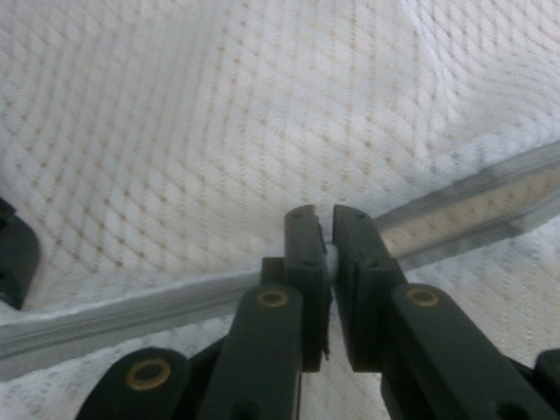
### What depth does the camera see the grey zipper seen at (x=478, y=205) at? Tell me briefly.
The grey zipper seen at (x=478, y=205) sits 0.112 m from the camera.

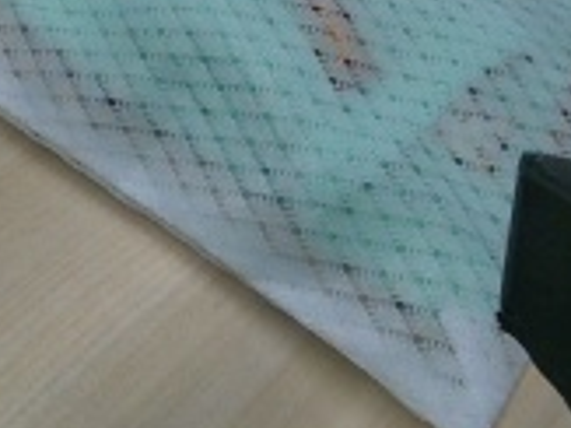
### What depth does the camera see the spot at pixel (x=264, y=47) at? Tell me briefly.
The spot at pixel (x=264, y=47) sits 0.189 m from the camera.

